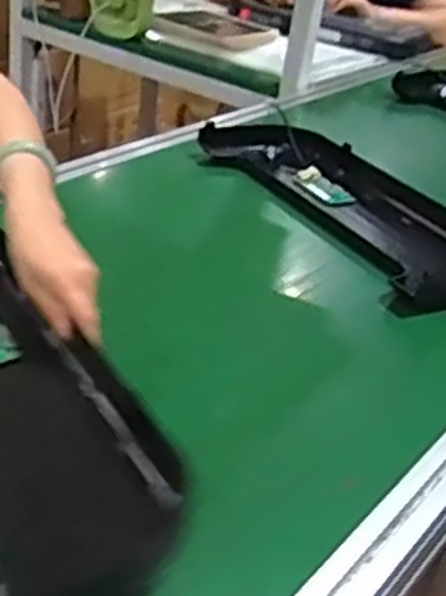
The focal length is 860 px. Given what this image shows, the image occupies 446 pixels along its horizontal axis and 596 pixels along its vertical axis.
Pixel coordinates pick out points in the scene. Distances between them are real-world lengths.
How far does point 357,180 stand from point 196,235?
0.24 meters

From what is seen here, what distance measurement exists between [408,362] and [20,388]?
416 mm

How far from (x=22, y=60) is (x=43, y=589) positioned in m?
1.80

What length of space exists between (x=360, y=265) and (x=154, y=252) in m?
0.29

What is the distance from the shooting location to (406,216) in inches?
46.09

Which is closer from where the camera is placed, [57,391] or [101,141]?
[57,391]

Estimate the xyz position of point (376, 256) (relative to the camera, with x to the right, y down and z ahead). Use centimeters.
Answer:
(18.3, -4.9, 105.6)

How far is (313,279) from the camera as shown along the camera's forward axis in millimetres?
1012

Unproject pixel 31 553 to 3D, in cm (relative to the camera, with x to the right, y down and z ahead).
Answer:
(-12.8, 17.2, 56.5)

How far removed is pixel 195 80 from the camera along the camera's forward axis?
184.8 cm

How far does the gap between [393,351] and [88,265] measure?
0.35 meters

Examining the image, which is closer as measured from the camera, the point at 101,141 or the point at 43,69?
the point at 43,69

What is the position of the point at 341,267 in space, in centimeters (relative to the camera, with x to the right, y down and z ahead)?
(13.8, -3.5, 103.4)

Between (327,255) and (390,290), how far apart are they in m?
0.11

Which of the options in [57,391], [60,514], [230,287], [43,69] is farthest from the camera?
[43,69]

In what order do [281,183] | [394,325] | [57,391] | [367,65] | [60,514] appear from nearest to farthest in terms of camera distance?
[60,514], [57,391], [394,325], [281,183], [367,65]

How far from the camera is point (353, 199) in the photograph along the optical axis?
123.0 cm

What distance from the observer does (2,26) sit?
6.879ft

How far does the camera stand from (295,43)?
166.4 cm

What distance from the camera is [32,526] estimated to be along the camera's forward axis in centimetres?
58.0

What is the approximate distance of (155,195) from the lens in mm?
1238

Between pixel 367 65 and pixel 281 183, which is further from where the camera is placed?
pixel 367 65

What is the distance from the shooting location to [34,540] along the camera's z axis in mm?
573
